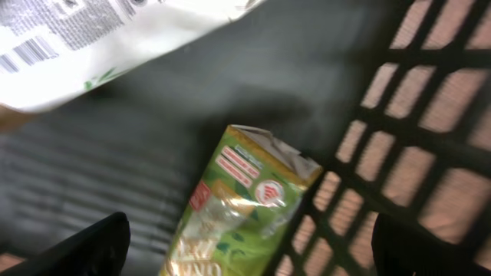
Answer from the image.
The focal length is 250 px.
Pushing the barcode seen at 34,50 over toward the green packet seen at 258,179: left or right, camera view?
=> Right.
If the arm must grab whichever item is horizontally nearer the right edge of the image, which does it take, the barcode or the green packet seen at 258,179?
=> The green packet.
